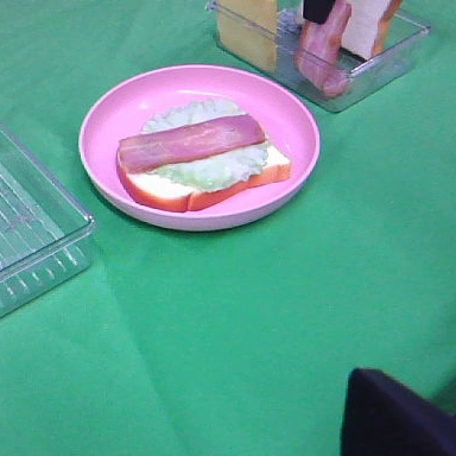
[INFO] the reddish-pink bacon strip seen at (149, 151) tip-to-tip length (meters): 0.127
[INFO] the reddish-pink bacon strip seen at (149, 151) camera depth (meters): 0.508
